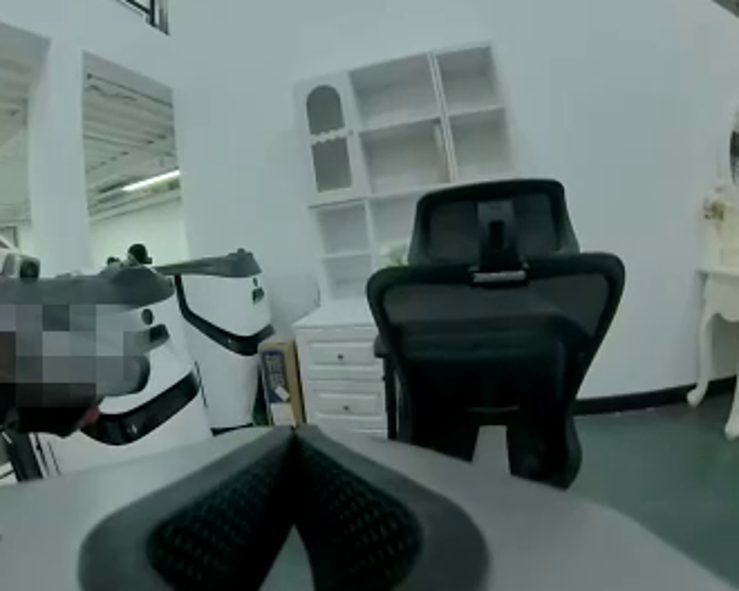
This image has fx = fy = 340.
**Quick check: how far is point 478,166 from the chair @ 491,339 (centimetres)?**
About 115 centimetres, straight-line.

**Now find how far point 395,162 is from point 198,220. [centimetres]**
It comes to 136 centimetres.

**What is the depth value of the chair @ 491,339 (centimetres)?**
71 centimetres or so.

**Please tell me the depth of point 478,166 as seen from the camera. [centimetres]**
Somewhere near 157 centimetres.

